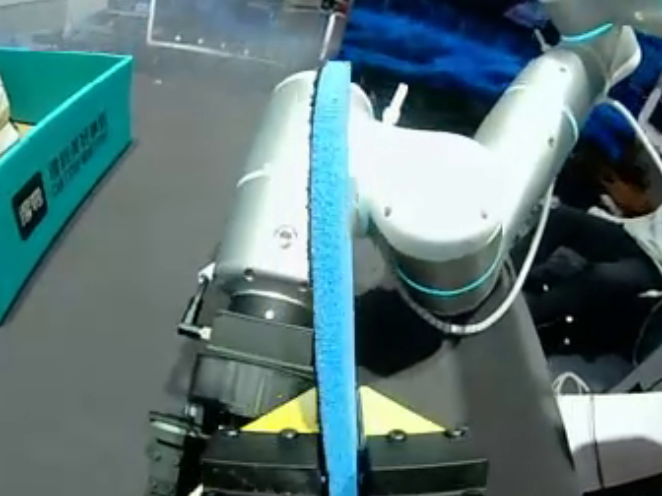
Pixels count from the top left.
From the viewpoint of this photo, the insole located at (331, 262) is 8.6 cm away.
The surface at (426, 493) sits 7.4 cm from the camera.
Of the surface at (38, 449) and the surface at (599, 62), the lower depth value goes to the surface at (38, 449).
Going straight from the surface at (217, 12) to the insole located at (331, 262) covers 493.2 cm.
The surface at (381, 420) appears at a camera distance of 9.7 cm.
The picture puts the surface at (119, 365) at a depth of 33.8 cm.
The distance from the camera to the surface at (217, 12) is 404.4 cm.
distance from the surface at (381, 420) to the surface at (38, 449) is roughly 32.6 cm
